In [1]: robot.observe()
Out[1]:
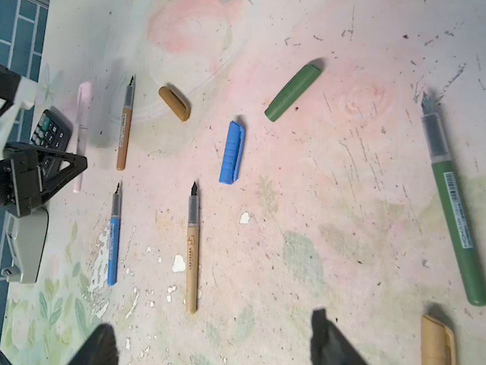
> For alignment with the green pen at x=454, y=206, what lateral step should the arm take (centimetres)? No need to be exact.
15 cm to the right
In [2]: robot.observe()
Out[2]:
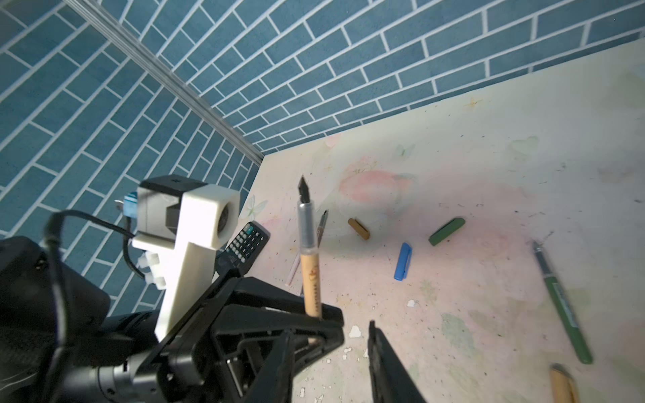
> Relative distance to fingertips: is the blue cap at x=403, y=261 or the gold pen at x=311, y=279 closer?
The gold pen
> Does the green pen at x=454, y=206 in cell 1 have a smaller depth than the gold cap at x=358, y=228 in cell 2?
Yes
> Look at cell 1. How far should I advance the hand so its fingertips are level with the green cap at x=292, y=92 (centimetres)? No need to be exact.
Approx. 22 cm
